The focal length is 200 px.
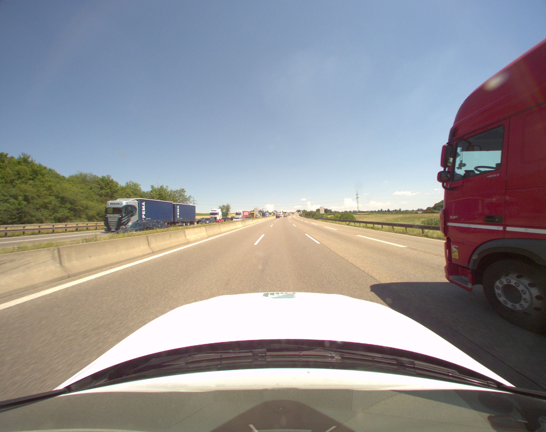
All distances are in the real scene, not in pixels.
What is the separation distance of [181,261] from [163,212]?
88.8 feet

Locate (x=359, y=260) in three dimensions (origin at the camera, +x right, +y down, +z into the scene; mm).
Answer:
(2805, 1545, 6974)

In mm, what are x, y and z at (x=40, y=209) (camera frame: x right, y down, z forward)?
(-38171, -806, 32990)

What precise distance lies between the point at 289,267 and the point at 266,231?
45.1 ft

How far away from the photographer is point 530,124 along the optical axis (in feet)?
9.72

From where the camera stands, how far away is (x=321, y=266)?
20.3 feet

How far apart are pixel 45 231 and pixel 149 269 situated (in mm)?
32176

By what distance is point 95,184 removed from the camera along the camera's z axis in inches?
1998

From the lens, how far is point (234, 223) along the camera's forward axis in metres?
25.7

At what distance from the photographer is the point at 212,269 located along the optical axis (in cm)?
593

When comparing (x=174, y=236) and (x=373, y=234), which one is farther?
(x=373, y=234)

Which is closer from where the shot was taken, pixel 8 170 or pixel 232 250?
pixel 232 250

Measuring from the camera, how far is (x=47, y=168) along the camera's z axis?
1681 inches

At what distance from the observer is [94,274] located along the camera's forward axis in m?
5.68

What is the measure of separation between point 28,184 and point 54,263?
144 feet

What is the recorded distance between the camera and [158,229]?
513 inches

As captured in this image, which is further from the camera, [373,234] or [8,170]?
[8,170]

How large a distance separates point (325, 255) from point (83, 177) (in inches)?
2557

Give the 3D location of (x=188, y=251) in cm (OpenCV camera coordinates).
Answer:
(-393, 163, 913)

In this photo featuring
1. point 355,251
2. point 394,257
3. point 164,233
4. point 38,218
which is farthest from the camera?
point 38,218

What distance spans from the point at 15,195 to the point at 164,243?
36206 mm

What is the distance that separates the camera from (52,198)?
33954 mm

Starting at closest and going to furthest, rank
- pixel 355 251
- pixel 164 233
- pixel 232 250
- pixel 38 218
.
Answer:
1. pixel 355 251
2. pixel 232 250
3. pixel 164 233
4. pixel 38 218
